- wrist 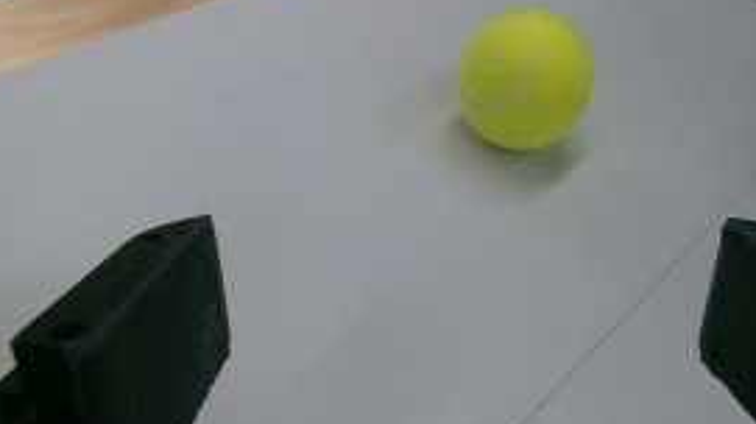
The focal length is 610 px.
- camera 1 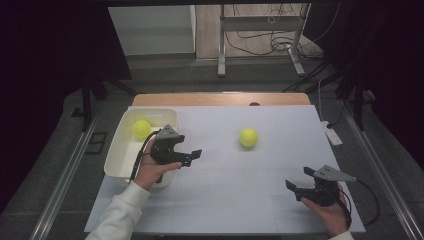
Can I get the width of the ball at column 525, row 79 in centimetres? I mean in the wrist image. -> 6.3
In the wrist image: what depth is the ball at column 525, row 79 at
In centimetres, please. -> 27.3
